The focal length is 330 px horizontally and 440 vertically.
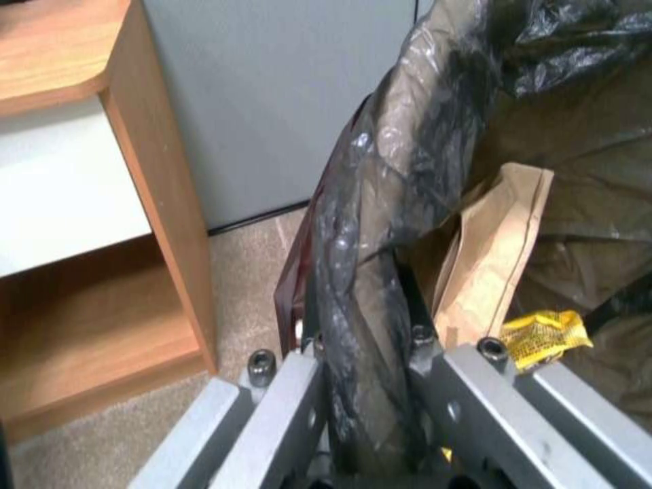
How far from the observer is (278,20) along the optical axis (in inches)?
25.03

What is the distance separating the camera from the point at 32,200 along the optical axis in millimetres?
350

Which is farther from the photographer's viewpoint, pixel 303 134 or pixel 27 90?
pixel 303 134

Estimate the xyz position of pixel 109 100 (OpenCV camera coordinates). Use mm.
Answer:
(-218, -112, 334)

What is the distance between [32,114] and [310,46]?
1.616ft

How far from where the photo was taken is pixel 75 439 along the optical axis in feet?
1.915

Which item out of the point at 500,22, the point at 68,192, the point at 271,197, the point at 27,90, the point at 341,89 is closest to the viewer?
the point at 500,22

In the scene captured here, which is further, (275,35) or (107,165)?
(275,35)

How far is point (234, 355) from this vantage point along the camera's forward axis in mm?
663

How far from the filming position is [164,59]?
24.21 inches

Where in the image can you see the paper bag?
(489, 250)

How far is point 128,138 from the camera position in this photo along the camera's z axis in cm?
36.0

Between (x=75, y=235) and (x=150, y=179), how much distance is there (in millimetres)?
97

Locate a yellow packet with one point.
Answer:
[543,336]

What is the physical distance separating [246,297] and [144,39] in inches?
16.28

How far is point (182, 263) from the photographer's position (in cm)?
51.5

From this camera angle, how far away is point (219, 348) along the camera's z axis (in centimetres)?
67.4

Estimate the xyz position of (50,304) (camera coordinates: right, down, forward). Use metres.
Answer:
(-0.557, 0.086, 0.669)

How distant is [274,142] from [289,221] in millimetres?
168
